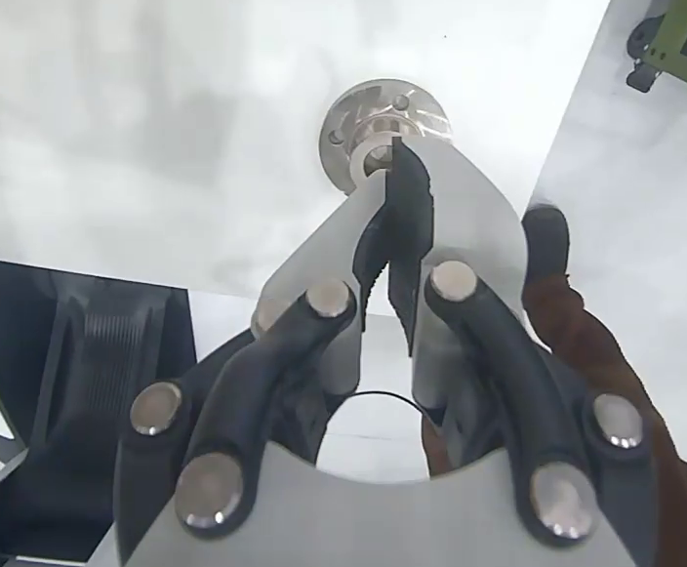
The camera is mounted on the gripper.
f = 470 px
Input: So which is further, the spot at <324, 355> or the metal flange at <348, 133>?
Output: The metal flange at <348, 133>.
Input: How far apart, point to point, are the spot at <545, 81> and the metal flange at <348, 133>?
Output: 83 mm.
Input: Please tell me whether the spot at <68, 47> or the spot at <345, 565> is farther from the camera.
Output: The spot at <68, 47>.
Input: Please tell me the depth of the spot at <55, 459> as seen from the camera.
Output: 716 mm.
